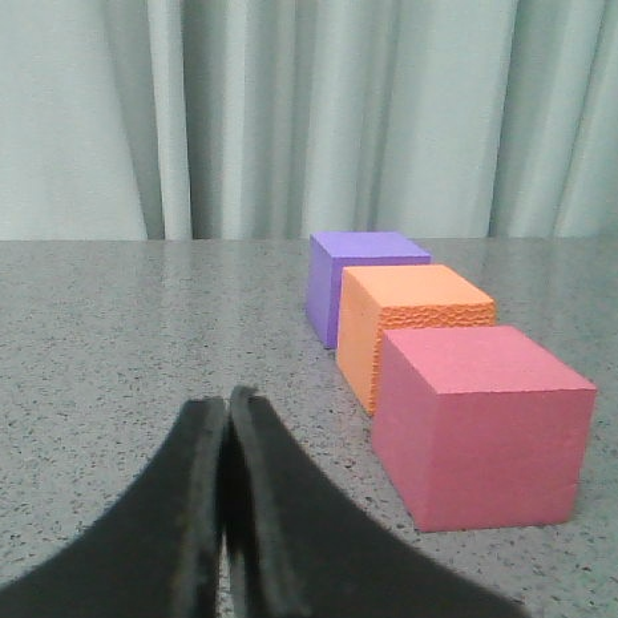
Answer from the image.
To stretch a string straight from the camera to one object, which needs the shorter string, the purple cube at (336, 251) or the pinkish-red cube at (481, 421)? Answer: the pinkish-red cube
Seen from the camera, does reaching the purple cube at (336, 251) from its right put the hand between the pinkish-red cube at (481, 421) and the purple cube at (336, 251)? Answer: yes
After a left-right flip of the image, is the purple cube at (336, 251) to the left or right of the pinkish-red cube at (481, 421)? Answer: right
